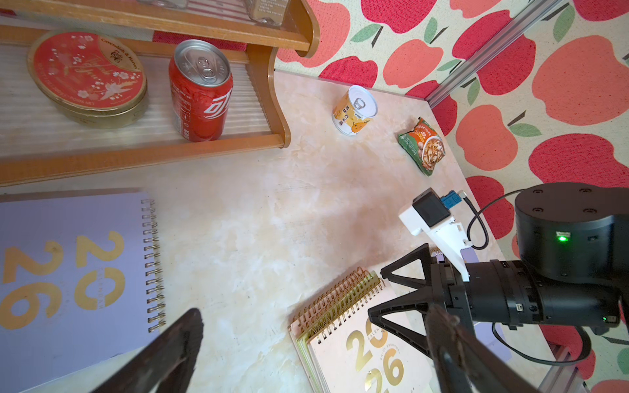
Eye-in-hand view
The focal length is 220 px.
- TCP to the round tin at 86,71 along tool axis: 21.3 cm
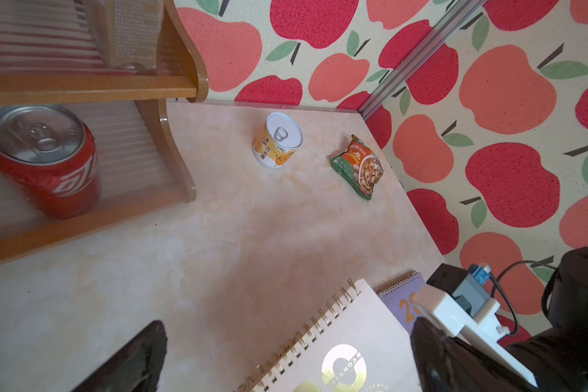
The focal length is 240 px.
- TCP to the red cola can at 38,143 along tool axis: 11.2 cm
